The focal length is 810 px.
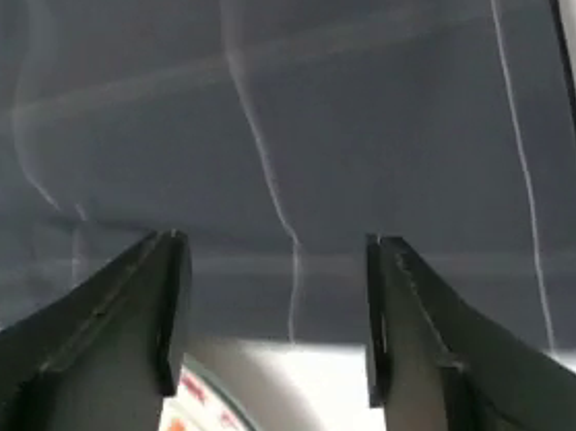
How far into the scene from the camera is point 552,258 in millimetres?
264

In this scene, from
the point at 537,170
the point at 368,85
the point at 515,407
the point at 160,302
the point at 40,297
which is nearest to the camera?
the point at 515,407

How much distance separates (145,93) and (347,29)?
9.0cm

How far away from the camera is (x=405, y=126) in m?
0.277

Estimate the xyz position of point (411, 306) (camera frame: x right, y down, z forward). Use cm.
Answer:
(1.6, 1.2, 10.7)

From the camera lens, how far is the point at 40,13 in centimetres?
33.0

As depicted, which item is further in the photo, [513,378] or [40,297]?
[40,297]

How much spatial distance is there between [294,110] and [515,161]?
0.082m

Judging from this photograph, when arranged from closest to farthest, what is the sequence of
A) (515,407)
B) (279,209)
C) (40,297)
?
(515,407)
(279,209)
(40,297)

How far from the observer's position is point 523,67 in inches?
9.89

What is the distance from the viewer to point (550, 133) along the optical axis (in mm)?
251

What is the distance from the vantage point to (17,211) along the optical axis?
36.1 centimetres

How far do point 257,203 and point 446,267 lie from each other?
0.076m

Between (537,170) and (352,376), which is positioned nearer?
(537,170)

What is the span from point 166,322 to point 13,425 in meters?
0.069

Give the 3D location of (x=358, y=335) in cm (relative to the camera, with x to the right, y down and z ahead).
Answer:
(2.7, 4.5, 31.5)

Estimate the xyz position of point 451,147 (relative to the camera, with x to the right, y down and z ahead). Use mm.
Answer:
(55, -23, 270)

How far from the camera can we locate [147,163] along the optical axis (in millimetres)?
328

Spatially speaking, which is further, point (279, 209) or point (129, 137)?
point (129, 137)

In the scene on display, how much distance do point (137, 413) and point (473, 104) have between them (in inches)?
6.91

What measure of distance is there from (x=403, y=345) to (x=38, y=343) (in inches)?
1.77

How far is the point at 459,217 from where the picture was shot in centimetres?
27.3

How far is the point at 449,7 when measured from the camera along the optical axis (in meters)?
0.259
